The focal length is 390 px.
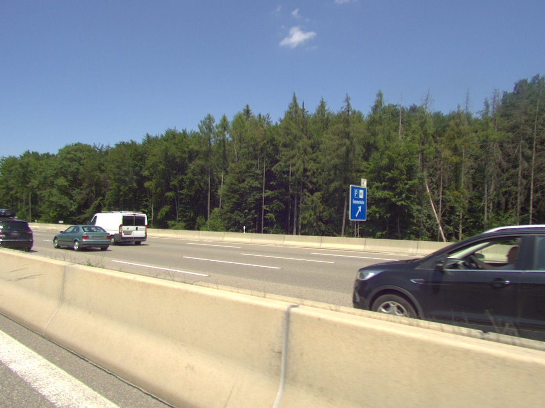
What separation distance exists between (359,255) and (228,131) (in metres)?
55.3

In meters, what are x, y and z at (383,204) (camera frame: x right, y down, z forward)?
(13.81, 0.12, 48.68)

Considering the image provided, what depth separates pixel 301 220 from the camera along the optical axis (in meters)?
59.1

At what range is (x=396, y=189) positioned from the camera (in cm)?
4937

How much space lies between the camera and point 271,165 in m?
75.6

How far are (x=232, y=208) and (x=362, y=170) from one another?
74.7 feet

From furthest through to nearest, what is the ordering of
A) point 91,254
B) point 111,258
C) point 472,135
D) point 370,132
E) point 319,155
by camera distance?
1. point 319,155
2. point 370,132
3. point 472,135
4. point 91,254
5. point 111,258

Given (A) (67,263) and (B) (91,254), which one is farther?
(B) (91,254)

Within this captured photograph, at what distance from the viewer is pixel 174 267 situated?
14.3 m

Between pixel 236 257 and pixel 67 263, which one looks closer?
pixel 67 263

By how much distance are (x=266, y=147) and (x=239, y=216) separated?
13.6 metres

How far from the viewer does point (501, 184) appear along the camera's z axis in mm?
41401

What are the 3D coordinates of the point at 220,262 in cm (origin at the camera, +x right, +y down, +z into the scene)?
(-226, 246, 1676)

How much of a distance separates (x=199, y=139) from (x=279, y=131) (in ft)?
53.4

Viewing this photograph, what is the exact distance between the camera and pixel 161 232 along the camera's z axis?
2513 centimetres

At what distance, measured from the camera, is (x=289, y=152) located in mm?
62352

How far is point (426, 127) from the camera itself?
5102 centimetres

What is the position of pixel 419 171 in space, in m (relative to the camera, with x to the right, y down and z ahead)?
(19.63, -4.23, 52.23)

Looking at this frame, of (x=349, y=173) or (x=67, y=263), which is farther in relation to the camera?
(x=349, y=173)

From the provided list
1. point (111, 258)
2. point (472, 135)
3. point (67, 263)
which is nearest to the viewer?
point (67, 263)

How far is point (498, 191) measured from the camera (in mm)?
42027

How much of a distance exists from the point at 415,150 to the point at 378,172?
5.22 meters

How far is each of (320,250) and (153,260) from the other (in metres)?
13.2
